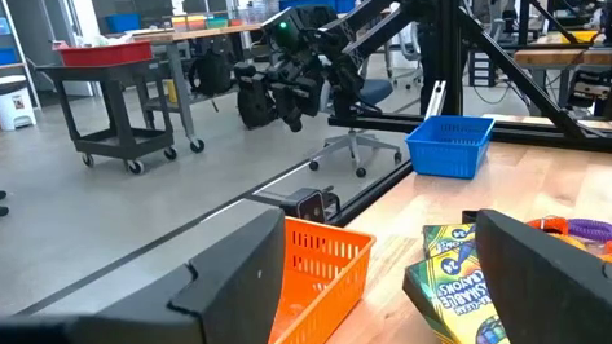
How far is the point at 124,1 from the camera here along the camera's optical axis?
4847 mm

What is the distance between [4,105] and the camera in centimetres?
462.0

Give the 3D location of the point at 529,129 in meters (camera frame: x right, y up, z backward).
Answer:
(0.403, 0.075, -0.715)

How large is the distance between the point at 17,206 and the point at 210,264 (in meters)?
3.52

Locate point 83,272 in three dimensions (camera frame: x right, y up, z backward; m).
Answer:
(-1.044, -0.472, -2.102)

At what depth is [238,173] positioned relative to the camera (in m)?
3.16

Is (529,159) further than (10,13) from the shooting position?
No

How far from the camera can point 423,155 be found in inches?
24.00

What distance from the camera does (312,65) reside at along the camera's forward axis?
87.3 centimetres

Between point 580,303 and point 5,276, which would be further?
point 5,276

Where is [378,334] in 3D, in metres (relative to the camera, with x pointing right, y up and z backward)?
(0.059, -0.131, -0.338)

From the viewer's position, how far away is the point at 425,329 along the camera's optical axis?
33.6 cm

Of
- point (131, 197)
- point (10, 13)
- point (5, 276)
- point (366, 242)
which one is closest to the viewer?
point (366, 242)

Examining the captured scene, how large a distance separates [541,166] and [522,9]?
160.6 cm

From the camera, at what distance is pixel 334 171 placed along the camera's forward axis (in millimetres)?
3001

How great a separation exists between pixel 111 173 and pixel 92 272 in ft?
5.05

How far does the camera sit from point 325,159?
3.22 meters

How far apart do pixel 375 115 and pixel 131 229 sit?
6.493 ft

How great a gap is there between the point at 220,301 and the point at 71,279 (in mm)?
2299

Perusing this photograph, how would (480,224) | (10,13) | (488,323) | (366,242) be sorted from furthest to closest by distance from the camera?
1. (10,13)
2. (366,242)
3. (488,323)
4. (480,224)

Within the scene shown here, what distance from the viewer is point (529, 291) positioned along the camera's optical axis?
7.8 cm

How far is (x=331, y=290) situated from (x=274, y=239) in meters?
0.25

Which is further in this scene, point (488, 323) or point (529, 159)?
point (529, 159)
